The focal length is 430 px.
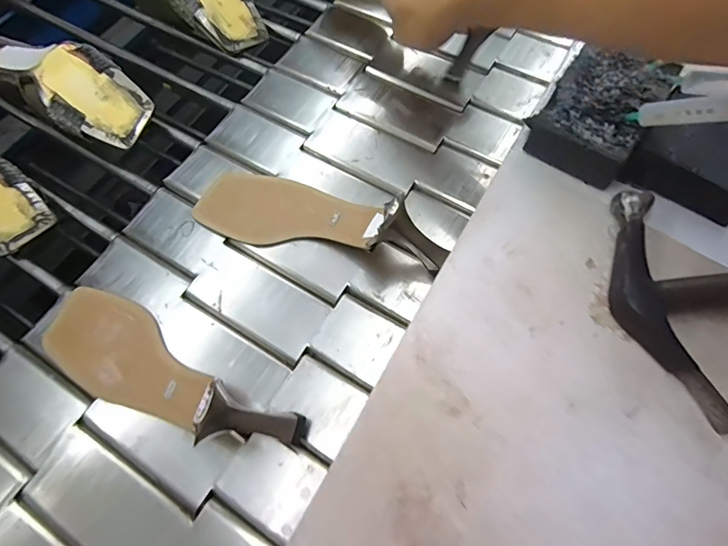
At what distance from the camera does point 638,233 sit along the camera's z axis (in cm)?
31.2

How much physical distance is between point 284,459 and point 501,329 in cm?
19.2

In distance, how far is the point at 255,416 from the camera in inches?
11.99

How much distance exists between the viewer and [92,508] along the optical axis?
1.052ft

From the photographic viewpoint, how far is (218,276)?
39.4 cm

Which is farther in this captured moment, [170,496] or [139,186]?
[139,186]

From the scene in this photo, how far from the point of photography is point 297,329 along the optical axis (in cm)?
37.1

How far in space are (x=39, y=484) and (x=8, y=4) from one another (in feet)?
2.053

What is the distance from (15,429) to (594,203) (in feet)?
1.671

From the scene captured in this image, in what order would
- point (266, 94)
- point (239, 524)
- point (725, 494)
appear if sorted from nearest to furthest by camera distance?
point (725, 494) → point (239, 524) → point (266, 94)

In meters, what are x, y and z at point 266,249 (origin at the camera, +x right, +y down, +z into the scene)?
(-0.092, -0.022, 0.401)

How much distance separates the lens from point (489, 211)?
13.57 inches

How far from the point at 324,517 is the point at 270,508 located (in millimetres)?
69

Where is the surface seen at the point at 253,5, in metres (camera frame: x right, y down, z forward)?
(-0.131, -0.318, 0.509)

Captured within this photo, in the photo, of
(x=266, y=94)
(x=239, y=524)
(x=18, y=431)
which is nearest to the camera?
(x=239, y=524)

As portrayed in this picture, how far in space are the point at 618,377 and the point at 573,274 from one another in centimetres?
8.0

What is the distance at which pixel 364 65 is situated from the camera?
0.500 m

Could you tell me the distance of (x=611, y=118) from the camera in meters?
0.344

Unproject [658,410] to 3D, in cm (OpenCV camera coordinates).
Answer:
(19.7, 9.2, 28.6)

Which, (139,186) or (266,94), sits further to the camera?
(266,94)

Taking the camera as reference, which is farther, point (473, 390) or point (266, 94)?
point (266, 94)

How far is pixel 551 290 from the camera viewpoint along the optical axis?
0.320 meters

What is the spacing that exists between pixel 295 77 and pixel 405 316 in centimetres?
31.1
